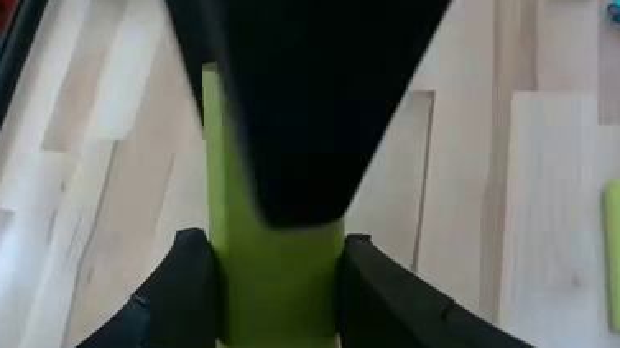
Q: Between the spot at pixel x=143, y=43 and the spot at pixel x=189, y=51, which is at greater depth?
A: the spot at pixel x=143, y=43
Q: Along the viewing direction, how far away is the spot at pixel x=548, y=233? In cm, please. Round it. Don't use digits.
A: thirty-one centimetres
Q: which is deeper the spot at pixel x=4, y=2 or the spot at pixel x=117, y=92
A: the spot at pixel x=4, y=2
